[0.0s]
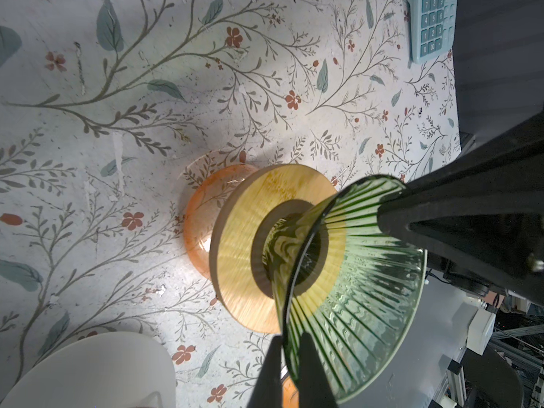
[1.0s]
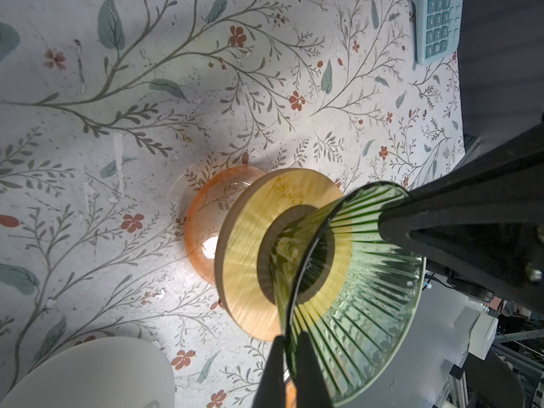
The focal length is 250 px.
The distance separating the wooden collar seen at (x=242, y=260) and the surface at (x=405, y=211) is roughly 8.6 cm.
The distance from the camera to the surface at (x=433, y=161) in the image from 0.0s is 44.2 cm.
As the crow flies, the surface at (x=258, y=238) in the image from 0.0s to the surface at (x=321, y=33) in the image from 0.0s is 23.5 cm.
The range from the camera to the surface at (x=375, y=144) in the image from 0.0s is 34.4 cm.
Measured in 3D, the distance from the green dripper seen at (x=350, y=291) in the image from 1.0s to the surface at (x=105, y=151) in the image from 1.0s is 18.4 cm.
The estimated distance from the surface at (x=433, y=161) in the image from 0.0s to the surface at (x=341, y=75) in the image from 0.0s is 27.0 cm.
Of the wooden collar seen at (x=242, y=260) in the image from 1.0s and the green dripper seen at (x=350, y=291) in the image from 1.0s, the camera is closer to the wooden collar.
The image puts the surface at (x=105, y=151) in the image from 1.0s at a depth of 17.9 cm.
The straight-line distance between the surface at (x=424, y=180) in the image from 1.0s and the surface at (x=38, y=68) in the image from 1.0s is 48.3 cm.
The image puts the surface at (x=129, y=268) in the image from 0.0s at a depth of 20.2 cm.
